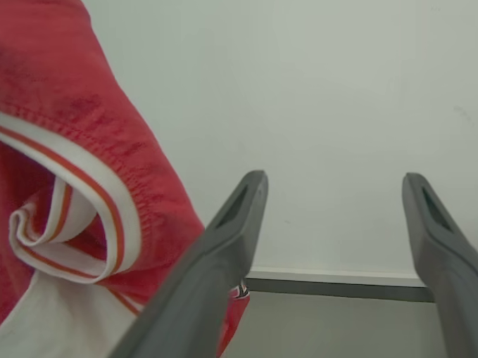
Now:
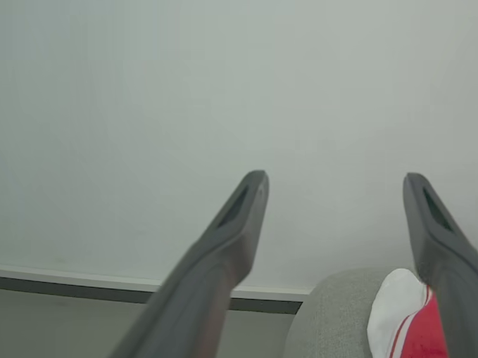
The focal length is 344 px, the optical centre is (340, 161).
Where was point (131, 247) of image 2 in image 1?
[267, 239]
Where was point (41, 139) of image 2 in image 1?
[185, 141]
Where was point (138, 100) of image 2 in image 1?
[268, 90]
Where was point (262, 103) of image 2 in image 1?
[388, 74]
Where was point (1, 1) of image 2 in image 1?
[144, 16]
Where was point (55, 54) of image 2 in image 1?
[193, 58]
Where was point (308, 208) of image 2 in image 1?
[442, 183]
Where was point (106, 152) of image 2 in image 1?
[242, 146]
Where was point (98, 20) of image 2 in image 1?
[229, 18]
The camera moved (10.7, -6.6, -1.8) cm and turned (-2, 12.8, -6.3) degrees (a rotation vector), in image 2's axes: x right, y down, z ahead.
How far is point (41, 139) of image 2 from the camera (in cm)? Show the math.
Match in image 1: (185, 141)
Lens distortion: too large to triangulate
Depth by eye ≈ 63.6 cm
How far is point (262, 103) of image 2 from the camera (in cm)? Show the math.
Match in image 1: (388, 74)
Lens distortion: small
With the camera's turn undone = (388, 74) rotated by (2, -12.8, 6.3) degrees = (321, 64)
Parallax in x = 321 - 262 = 59 px
Pixels from centre = 321 - 340 = -19 px
Depth = (focal length · move right - pixels from centre · move ahead) / parallax = (344 · 10.7 - (-19) · (-1.8)) / 59 = (3680.8 - 34.2) / 59 = 3646.6 / 59 = 61.8 cm
